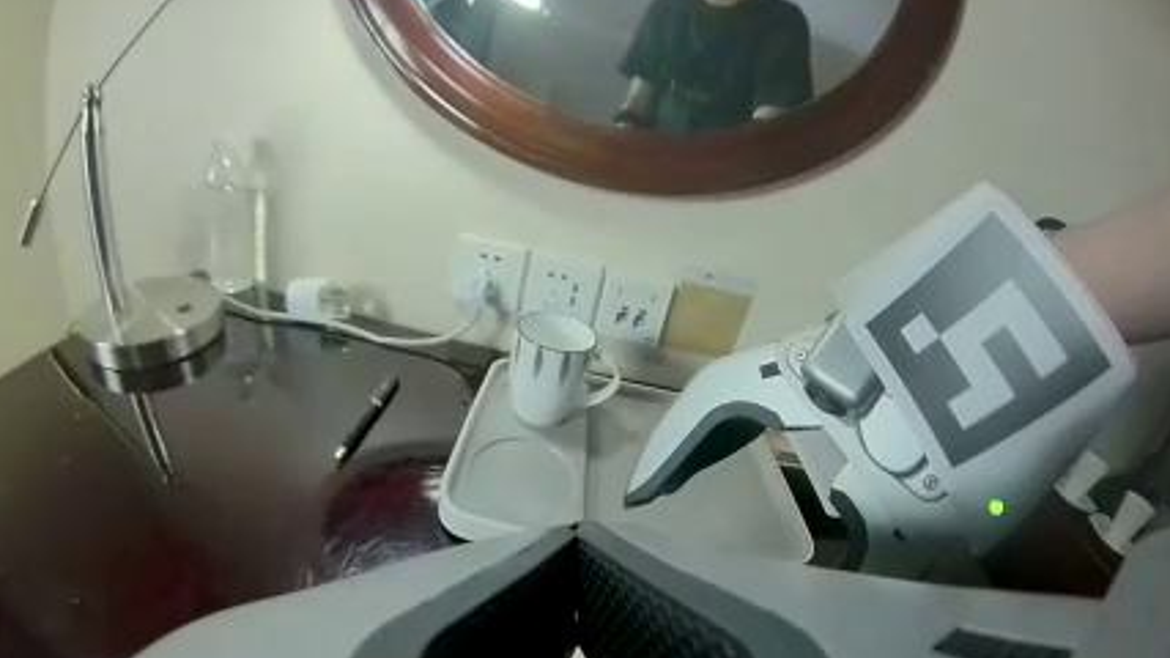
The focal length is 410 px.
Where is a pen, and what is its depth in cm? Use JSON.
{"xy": [393, 387], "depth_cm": 42.0}
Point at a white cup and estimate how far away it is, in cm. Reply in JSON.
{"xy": [549, 357], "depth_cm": 36.3}
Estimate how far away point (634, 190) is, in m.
0.47
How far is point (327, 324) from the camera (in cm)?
48.4
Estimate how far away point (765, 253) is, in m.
0.50
